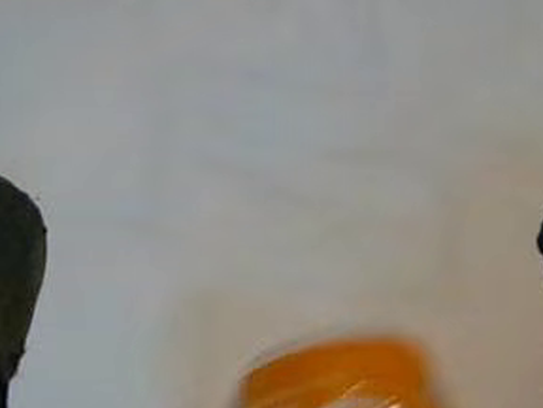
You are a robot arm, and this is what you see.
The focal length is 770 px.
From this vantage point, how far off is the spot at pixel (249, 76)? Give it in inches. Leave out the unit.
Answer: 13.2
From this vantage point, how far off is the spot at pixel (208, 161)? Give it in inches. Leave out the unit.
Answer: 12.0
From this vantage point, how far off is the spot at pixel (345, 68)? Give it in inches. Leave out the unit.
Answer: 13.8
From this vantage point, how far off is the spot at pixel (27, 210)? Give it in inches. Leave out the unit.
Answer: 3.9
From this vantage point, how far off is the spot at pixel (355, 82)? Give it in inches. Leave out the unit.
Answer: 13.7
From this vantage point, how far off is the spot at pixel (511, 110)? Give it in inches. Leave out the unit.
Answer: 14.0
